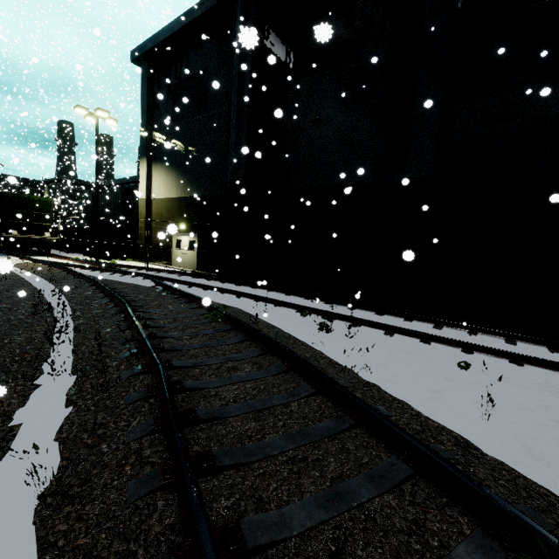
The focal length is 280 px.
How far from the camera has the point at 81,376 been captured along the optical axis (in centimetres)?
414

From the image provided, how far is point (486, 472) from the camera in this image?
281cm

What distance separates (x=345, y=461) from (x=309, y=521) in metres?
0.78

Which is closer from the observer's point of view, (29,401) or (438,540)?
(438,540)

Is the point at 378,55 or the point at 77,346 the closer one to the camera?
the point at 77,346

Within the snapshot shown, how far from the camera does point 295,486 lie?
2432 mm

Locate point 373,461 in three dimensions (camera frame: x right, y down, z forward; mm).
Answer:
(936, 1816, 2787)

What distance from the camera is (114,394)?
3648mm

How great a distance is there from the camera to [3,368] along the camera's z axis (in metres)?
4.12

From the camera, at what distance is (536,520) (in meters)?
2.23

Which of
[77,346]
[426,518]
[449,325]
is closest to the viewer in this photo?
[426,518]

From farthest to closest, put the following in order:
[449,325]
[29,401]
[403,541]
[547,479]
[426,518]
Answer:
[449,325] → [29,401] → [547,479] → [426,518] → [403,541]

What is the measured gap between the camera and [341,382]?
14.3 ft

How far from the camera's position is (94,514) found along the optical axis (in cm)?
210

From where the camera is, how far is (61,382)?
13.0ft

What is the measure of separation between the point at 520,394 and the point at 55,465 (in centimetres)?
647

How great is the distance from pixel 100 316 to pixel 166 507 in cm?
607

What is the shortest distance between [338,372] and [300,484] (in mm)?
2534

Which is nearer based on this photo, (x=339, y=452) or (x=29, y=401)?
(x=339, y=452)

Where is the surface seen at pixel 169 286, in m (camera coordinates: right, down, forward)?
(-4.15, 0.25, 10.59)

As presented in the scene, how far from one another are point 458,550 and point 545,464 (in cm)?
201

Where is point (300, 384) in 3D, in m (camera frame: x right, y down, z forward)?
(0.32, 1.59, 4.22)

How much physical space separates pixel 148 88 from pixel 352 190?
18.7m
